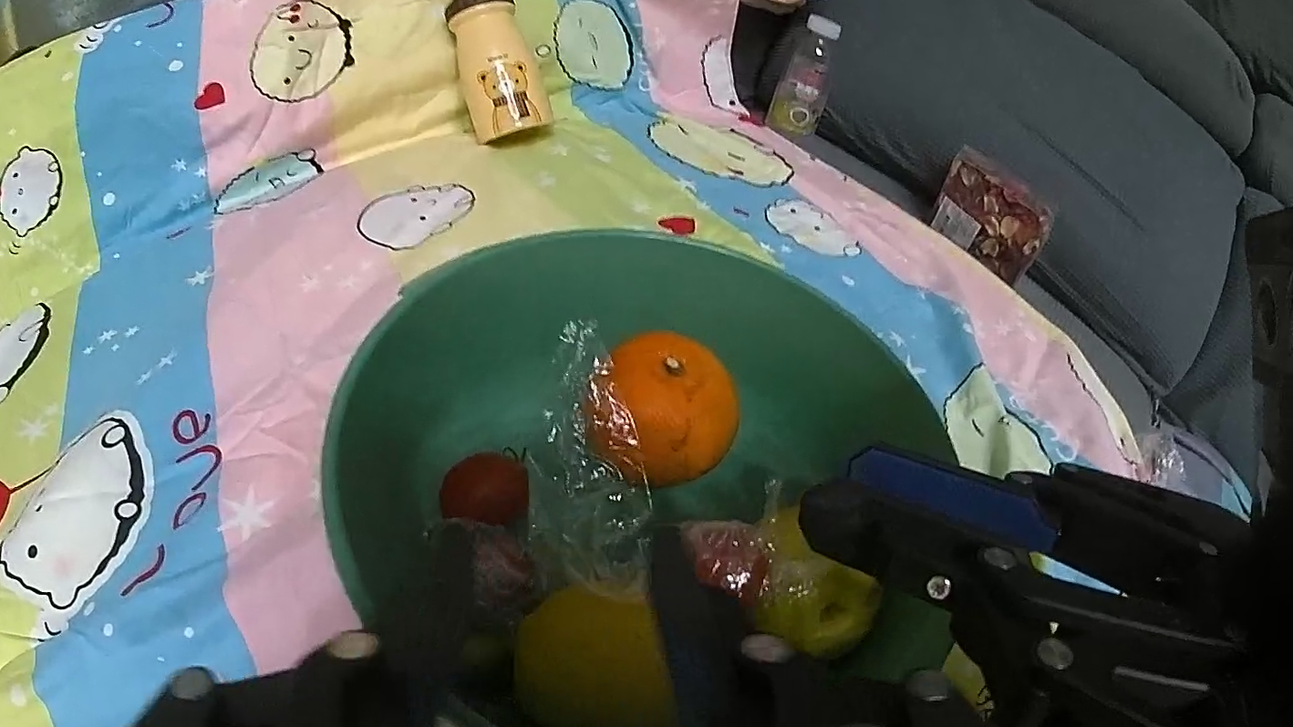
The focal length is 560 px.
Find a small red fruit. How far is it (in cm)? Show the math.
Position in the image: (484, 489)
Opposite edges: (441, 482), (527, 493)
Size in the image = √((527 - 441)² + (493 - 482)²) = 87 px
Actual size ≈ 3.2 cm
Distance from the camera = focal length × actual size / size in the image = 560 × 3.2 / 87 = 20.6 cm
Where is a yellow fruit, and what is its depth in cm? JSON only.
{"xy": [594, 667], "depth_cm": 14.0}
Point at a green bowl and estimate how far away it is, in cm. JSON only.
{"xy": [402, 389], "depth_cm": 18.6}
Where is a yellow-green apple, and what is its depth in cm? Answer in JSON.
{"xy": [826, 607], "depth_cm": 15.5}
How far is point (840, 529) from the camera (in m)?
0.11
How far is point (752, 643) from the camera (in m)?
0.08
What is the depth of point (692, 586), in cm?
9.1
